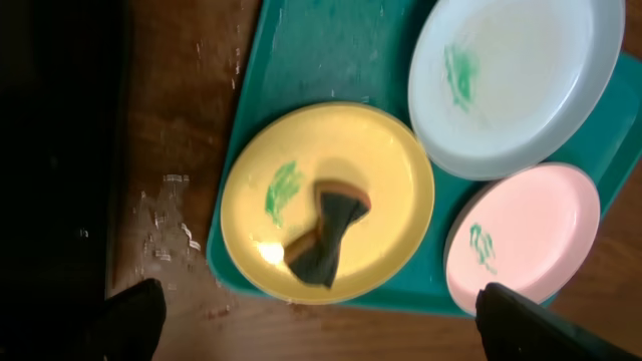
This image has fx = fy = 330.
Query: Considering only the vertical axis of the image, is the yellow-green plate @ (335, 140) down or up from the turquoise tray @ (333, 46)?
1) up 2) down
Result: 2)
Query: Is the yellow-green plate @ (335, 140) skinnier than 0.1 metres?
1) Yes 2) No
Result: 2)
